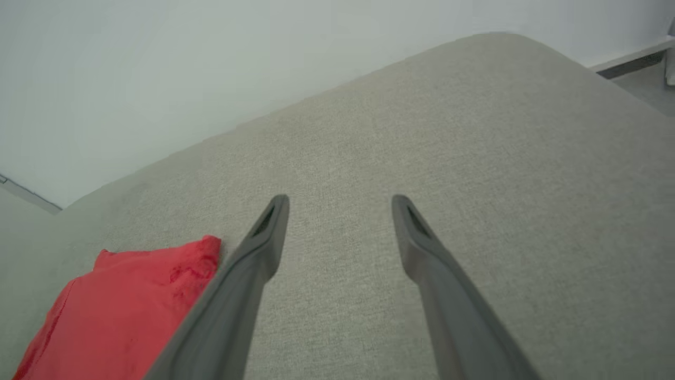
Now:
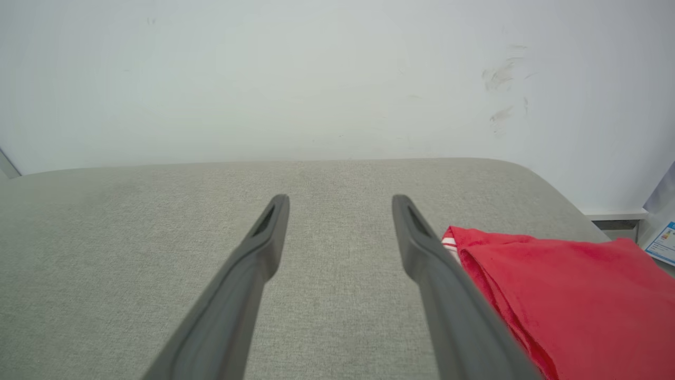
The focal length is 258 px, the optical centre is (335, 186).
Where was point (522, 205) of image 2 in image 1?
[500, 72]
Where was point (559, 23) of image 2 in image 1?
out of view
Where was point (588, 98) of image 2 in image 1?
out of view
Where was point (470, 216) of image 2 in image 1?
[442, 102]
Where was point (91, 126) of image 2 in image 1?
[97, 148]
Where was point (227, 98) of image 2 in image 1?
[195, 75]
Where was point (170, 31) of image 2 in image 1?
[116, 30]
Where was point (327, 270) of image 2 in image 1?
[312, 194]
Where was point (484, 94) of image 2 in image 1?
out of view
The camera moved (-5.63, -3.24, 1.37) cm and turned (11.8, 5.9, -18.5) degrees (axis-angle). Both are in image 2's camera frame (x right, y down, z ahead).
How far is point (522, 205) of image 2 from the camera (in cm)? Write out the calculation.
Match in image 1: (500, 72)
Lens distortion: small
Corrected for the turn = (500, 72) rotated by (-11.8, -5.9, 18.5) degrees = (475, 182)
Shift in x = 475 − 522 = -47 px
Pixels from centre = 475 − 335 = 140 px
Depth = (focal length × move right − pixels from centre × move ahead) / shift = (258 × (-5.63) − 140 × 1.37) / (-47) = (-1452.54 − 191.8) / (-47) = -1644.34 / (-47) = 35.0 cm
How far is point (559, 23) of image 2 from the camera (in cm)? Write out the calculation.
Match in image 1: out of view, so can't triangulate
Estimated depth ≈ 48.7 cm
